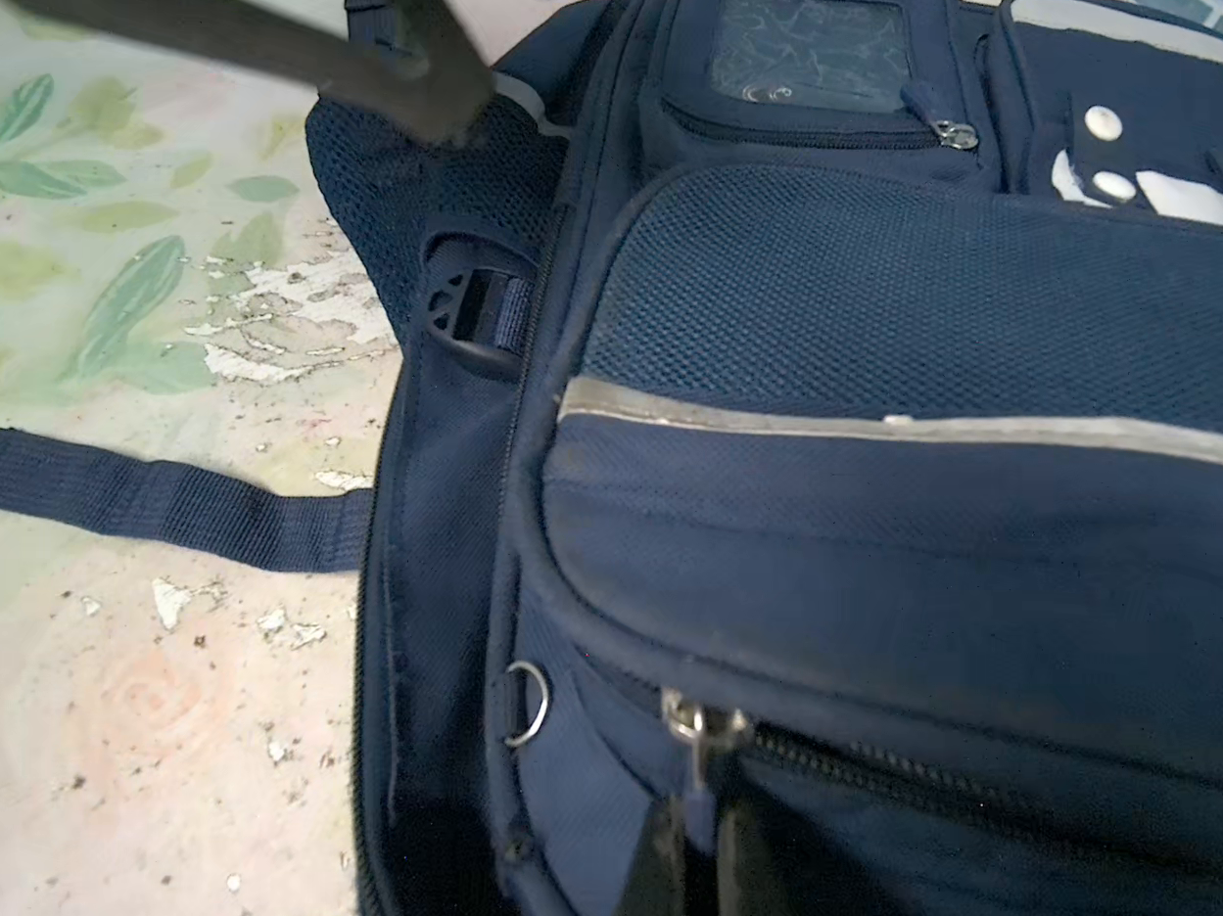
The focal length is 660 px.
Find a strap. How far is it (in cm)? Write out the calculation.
Location: (41, 477)
Endpoints: (150, 538), (163, 461)
Span in the image = sqrt((163 - 150)^2 + (538 - 461)^2) = 78 px
Physical span: about 2.4 cm
Depth = focal length * physical span / span in the image = 660 * 2.4 / 78 = 20.3 cm
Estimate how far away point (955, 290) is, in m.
0.15
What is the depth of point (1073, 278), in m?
0.15
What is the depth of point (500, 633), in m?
0.13
